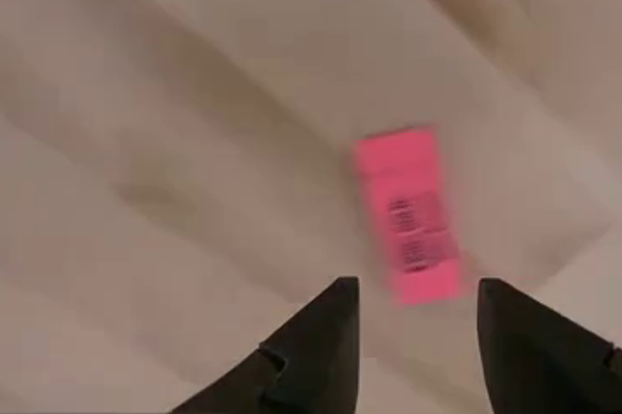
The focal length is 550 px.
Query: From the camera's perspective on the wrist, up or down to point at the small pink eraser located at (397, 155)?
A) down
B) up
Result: B
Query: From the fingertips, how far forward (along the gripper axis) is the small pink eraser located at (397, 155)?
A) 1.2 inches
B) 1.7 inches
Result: B
